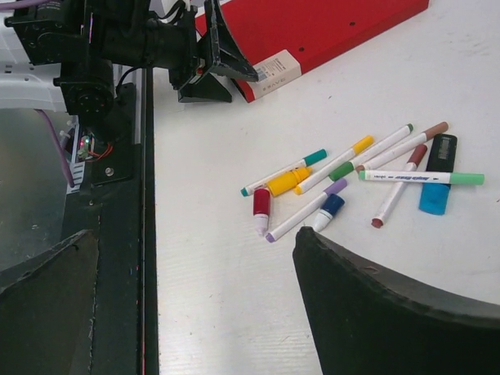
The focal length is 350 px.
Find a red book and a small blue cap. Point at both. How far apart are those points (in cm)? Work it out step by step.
Red book: pixel (292, 30), depth ~ 55.6 cm
Small blue cap: pixel (435, 191), depth ~ 39.2 cm
Difference in the image plane ~ 28.2 cm
Depth difference = 55.6 - 39.2 = 16.4 cm
Total distance = sqrt(difference in the image plane**2 + depth difference**2) = sqrt(28.2**2 + 16.4**2) = 32.6 cm
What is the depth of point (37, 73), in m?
0.434
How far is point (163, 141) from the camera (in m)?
0.554
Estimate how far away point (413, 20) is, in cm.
52.2
